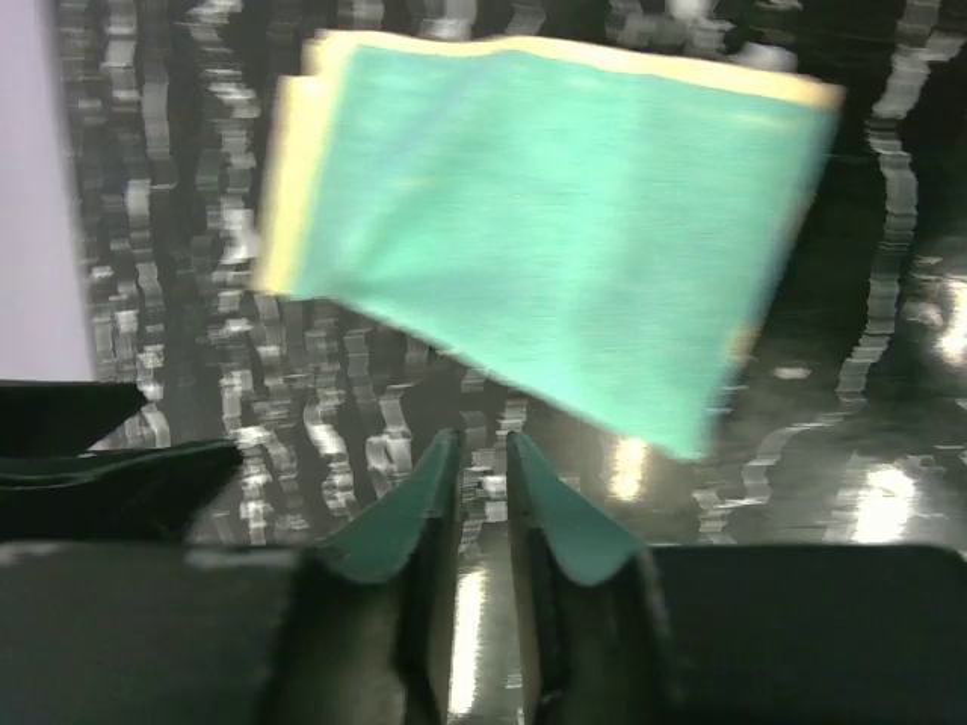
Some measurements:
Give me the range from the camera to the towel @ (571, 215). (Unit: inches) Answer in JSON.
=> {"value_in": 8.7}
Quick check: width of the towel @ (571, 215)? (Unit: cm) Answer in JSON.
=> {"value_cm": 13.2}
